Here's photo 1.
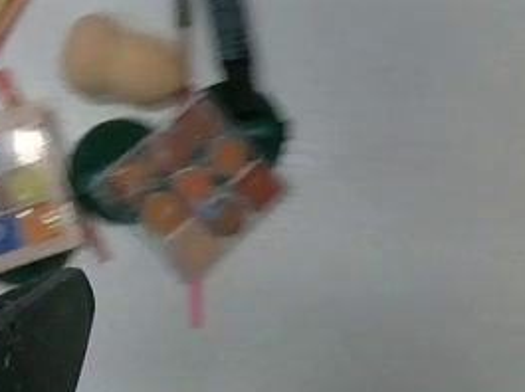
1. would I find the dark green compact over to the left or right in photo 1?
left
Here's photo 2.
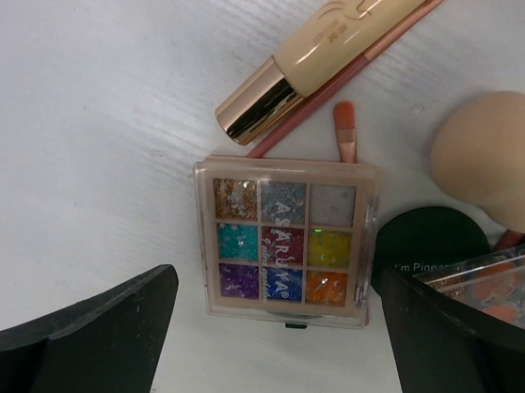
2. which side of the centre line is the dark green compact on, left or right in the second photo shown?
right
